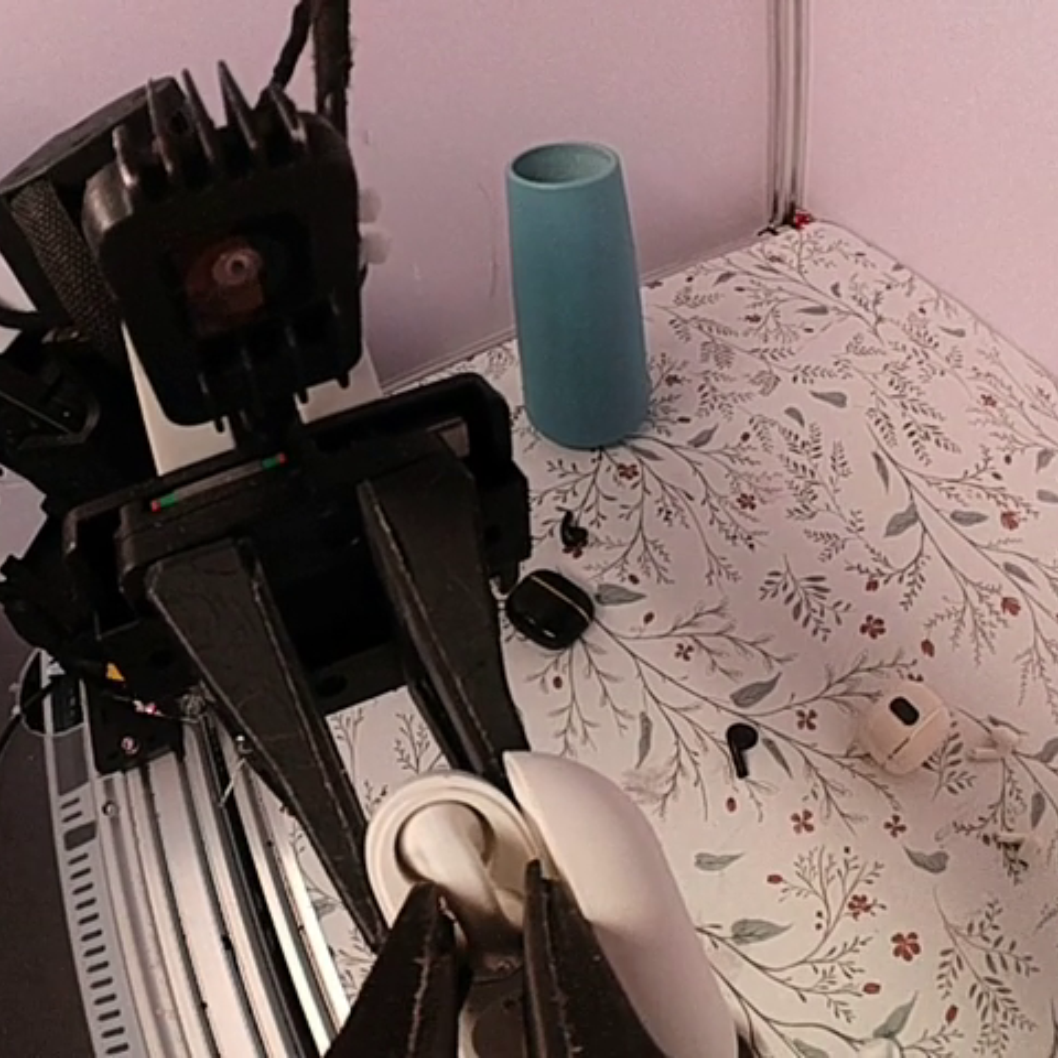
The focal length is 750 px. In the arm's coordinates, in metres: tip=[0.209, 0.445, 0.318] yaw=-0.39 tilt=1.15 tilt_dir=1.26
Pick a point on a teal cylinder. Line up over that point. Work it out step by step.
Teal cylinder: at (578, 318)
Where the gripper would land: (596, 1010)
Offset right in the picture ~ 0.038 m (measured parallel to the ground, though from here the point appears left of the landing spot)
Offset up in the picture ~ 0.386 m
Picture right, in the arm's axes = (cos(yaw), sin(yaw)) = (cos(-0.39), sin(-0.39)) = (0.925, -0.380)
Picture up, in the arm's axes = (-sin(yaw), cos(yaw)) = (0.380, 0.925)
Move = offset right * picture right + offset up * picture up = 0.038 * (0.925, -0.380) + 0.386 * (0.380, 0.925) = (0.182, 0.343) m
Target = tip + move = (0.209, 0.445) + (0.182, 0.343) = (0.391, 0.788) m
Length of the move = sqrt(0.182**2 + 0.343**2) = 0.388 m
Lined up to begin with (within 0.02 m)? 0.388 >= 0.02, so no
